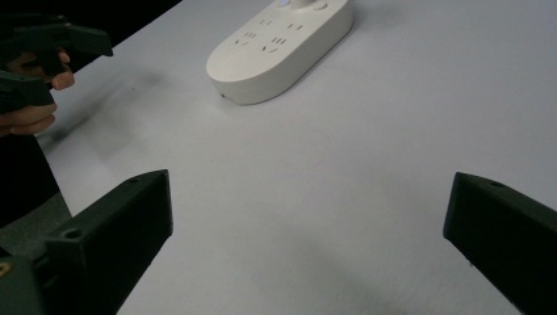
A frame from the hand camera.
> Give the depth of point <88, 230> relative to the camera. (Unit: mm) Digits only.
60
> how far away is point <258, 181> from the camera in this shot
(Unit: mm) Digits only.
217
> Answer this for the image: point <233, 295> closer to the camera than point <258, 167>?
yep
